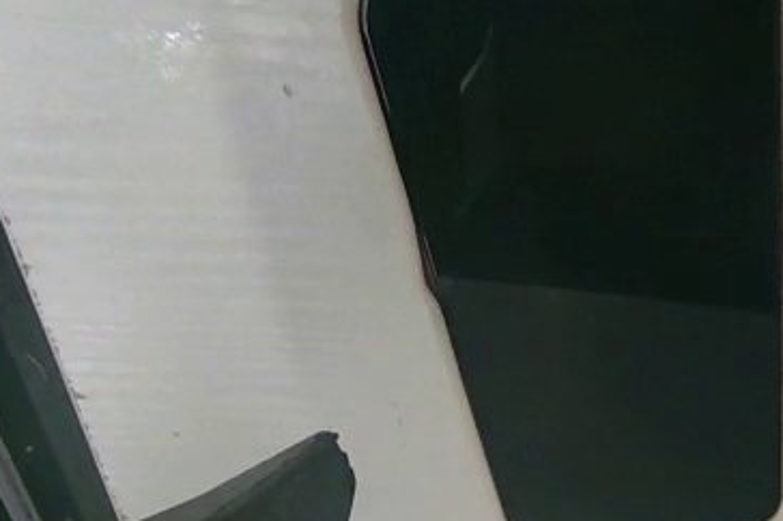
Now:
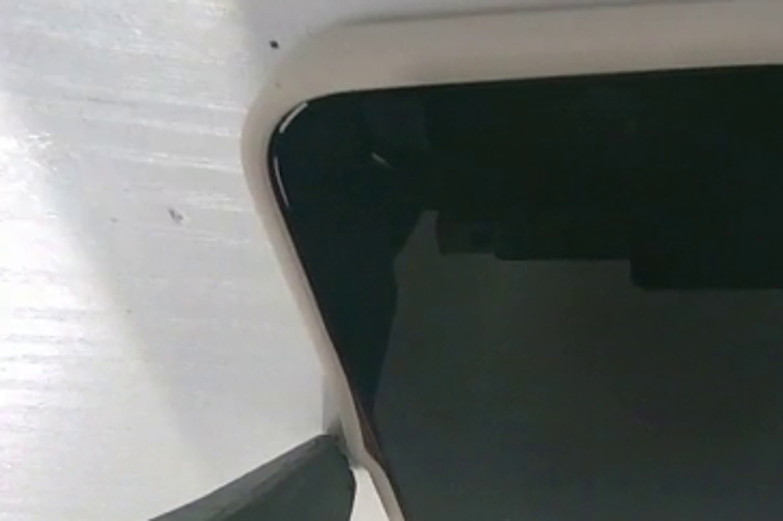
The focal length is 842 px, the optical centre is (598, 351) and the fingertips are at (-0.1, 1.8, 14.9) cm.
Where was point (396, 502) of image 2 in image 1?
[449, 340]
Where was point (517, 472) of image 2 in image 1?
[544, 295]
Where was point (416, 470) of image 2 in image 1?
[466, 306]
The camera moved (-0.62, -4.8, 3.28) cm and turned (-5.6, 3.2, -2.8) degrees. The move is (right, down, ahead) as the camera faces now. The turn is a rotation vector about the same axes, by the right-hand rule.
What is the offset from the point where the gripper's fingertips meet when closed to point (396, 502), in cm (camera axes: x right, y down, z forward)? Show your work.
In image 1: (449, 340)
Lens distortion: small
Without the rotation = (449, 340) rotated by (5.6, -3.2, 2.8) degrees = (402, 248)
Shift in y = 248 - 502 = -254 px
Pixels from centre = 248 - 351 = -103 px
Depth = (focal length × move down - pixels from centre × move ahead) / shift = (842 × (-4.8) - (-103) × 3.28) / (-254) = (-4041.6 - (-337.84)) / (-254) = -3703.76 / (-254) = 14.6 cm
Right of the camera = (x - centre x) × depth / focal length = (396 - 598) × 14.6 / 842 = -3.5 cm
Down from the camera = (y - centre y) × depth / focal length = (502 - 351) × 14.6 / 842 = 2.6 cm
Offset = (right, down, depth) - fingertips = (-3.5, 2.6, 14.6) - (-0.1, 1.8, 14.9) = (-3.4, 0.8, -0.3) cm
Would closing now pinch that exact spot? maybe
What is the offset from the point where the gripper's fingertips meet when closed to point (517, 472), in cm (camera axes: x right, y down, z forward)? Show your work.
In image 1: (544, 295)
Lens distortion: small
Without the rotation = (544, 295) rotated by (5.6, -3.2, 2.8) degrees = (501, 207)
Shift in y = 207 - 472 = -265 px
Pixels from centre = 207 - 351 = -144 px
Depth = (focal length × move down - pixels from centre × move ahead) / shift = (842 × (-4.8) - (-144) × 3.28) / (-265) = (-4041.6 - (-472.32)) / (-265) = -3569.28 / (-265) = 13.5 cm
Right of the camera = (x - centre x) × depth / focal length = (517 - 598) × 13.5 / 842 = -1.3 cm
Down from the camera = (y - centre y) × depth / focal length = (472 - 351) × 13.5 / 842 = 1.9 cm
Offset = (right, down, depth) - fingertips = (-1.3, 1.9, 13.5) - (-0.1, 1.8, 14.9) = (-1.2, 0.1, -1.4) cm
Would closing now pinch that exact spot? maybe
